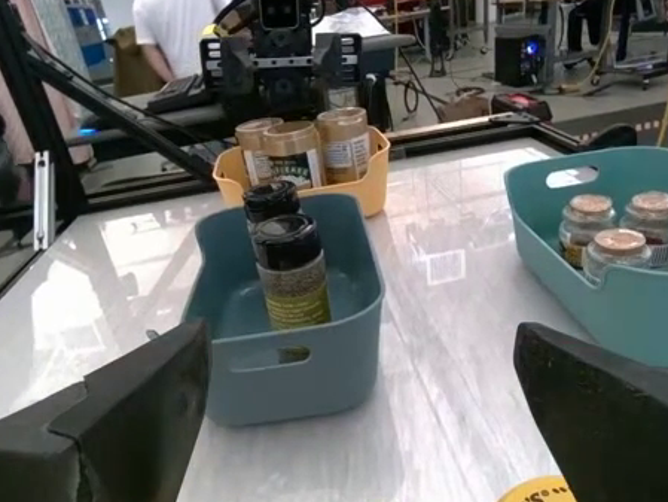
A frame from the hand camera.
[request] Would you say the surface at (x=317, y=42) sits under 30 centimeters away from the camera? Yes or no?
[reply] No.
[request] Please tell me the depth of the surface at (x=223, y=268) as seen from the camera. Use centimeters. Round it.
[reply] About 45 centimeters.
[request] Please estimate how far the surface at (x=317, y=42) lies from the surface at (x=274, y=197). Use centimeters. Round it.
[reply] About 28 centimeters.
